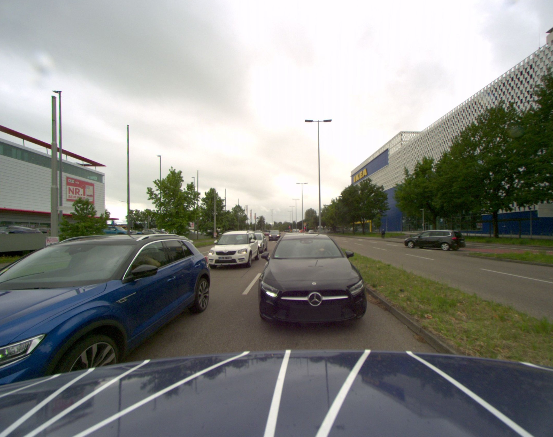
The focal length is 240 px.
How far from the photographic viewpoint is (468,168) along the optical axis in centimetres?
2750

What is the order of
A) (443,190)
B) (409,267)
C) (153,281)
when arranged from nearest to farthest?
(153,281) < (409,267) < (443,190)

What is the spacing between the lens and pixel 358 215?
198 ft

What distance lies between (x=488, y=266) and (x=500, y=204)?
913 inches

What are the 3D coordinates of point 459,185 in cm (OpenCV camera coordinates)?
(2221, -392, 2764)

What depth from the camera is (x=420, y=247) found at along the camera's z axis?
19.3 meters

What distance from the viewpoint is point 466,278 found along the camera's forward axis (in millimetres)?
7262

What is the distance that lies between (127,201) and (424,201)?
40.3 metres

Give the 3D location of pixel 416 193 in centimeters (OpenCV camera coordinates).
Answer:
(2353, -415, 3850)

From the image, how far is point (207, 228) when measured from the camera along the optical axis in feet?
160

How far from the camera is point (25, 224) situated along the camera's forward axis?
59.8 meters

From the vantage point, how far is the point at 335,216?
7500 cm

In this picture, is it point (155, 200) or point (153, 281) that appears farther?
point (155, 200)

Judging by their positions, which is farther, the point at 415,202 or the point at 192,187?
the point at 415,202

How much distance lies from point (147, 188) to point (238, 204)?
4530 cm

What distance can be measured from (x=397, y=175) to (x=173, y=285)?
279 ft

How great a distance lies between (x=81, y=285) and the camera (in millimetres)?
3670

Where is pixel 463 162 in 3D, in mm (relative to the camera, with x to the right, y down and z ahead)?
(22919, -6798, 28070)

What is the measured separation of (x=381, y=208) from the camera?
60.3 m

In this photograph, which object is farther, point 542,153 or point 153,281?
point 542,153

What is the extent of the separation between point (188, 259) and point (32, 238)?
22725 millimetres

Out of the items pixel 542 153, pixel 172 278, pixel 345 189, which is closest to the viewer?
pixel 172 278

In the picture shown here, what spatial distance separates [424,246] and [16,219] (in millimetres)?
95789
